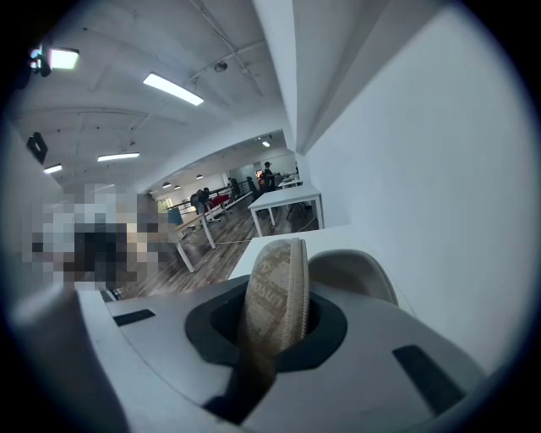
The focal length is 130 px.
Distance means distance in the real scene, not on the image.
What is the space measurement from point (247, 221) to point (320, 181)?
263.5 cm

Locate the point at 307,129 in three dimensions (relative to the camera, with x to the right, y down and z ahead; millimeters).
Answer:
(380, -867, 1152)

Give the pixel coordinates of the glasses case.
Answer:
(275,288)

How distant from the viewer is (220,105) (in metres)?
2.714

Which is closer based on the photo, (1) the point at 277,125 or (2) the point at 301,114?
(2) the point at 301,114

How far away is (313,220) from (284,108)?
277.7cm

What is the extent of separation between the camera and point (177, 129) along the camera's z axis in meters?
3.170

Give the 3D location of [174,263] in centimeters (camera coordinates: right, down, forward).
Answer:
(-207.6, 108.0, 227.5)

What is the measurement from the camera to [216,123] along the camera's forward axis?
118.88 inches

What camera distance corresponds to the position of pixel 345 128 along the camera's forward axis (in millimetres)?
495

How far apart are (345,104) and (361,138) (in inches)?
7.11

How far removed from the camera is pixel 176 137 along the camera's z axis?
3.297 metres

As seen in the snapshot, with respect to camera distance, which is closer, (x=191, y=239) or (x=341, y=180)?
(x=341, y=180)

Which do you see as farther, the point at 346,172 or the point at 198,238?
the point at 198,238

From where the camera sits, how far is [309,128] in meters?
1.132

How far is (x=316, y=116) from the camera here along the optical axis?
81.5 centimetres

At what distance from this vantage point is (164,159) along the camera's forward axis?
370.9 cm

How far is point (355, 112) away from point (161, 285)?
3.023 metres
